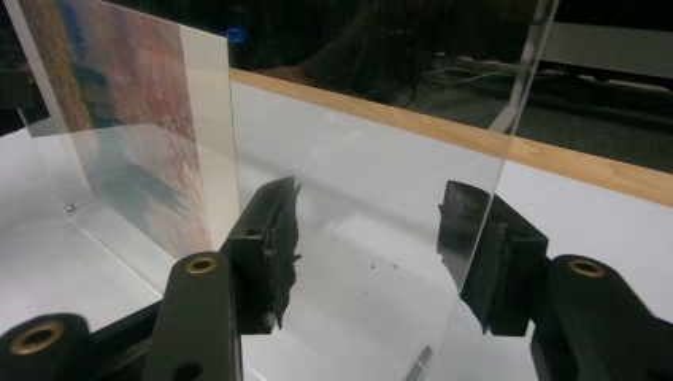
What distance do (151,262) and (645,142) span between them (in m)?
1.795

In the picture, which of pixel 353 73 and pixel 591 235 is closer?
pixel 353 73

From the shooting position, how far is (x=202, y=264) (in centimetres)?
7.0

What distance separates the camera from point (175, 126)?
0.498 feet

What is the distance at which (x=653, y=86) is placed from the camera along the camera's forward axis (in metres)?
1.604

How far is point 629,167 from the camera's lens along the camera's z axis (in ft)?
1.106

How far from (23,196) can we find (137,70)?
0.310 m

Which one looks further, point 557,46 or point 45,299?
point 557,46

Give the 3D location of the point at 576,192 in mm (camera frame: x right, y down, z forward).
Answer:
(206, 2, 292)

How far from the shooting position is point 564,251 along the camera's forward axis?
248 mm

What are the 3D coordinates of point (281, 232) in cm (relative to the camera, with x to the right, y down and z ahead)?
(-1.3, 1.0, 8.4)

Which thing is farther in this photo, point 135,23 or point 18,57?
point 18,57

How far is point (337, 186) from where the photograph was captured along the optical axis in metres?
0.089

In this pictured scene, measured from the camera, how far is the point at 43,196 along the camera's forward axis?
0.344 metres

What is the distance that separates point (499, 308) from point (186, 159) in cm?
14.1

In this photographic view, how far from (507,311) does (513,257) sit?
1.3 cm

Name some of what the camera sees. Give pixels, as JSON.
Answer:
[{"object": "clear stand", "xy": [486, 165]}]

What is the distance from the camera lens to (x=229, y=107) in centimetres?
10.5
